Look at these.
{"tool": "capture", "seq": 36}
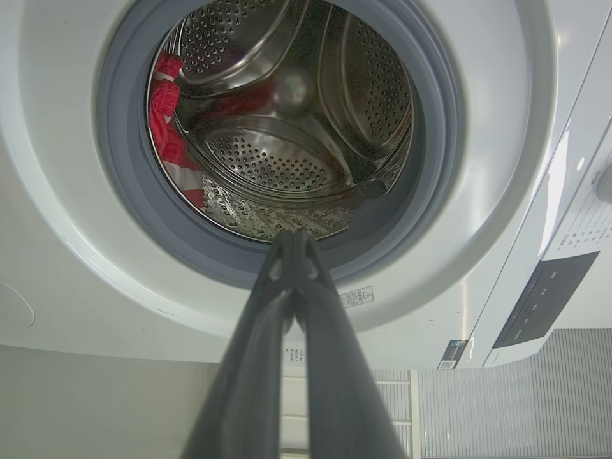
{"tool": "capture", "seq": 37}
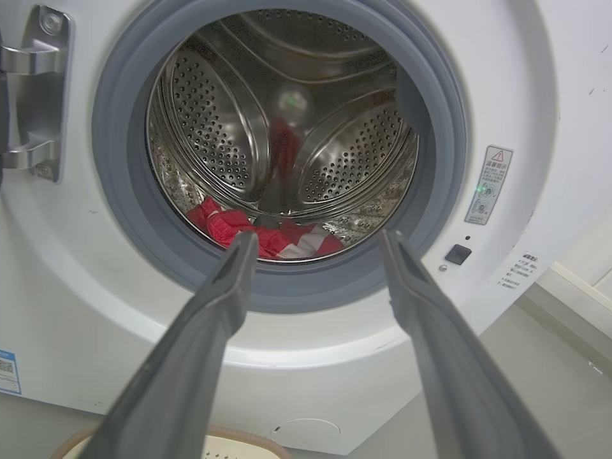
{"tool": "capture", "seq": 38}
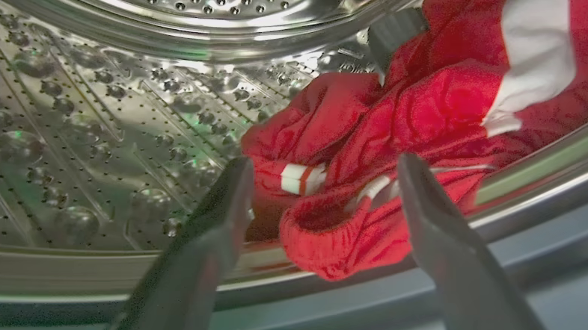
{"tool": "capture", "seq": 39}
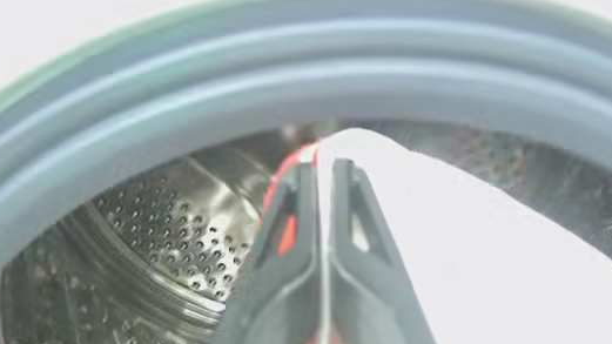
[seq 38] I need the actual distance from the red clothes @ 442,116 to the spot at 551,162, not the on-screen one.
58 millimetres
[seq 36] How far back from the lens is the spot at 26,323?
428 millimetres
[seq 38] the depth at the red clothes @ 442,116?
193 millimetres
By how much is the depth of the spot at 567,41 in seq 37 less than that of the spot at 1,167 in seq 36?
78 millimetres
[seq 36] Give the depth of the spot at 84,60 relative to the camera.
259 millimetres
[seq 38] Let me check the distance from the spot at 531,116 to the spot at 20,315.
238 millimetres
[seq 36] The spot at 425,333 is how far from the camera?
412 millimetres
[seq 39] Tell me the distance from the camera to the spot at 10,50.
150 millimetres
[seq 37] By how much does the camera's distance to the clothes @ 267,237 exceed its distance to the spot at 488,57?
300 millimetres
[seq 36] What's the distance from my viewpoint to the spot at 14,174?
296 millimetres
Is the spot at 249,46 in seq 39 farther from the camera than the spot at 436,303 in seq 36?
no
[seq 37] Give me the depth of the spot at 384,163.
708 millimetres
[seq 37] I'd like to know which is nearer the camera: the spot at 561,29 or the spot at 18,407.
the spot at 561,29
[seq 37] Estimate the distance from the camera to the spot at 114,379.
430 millimetres
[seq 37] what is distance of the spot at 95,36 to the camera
236 millimetres
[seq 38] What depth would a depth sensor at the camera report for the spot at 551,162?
163 millimetres
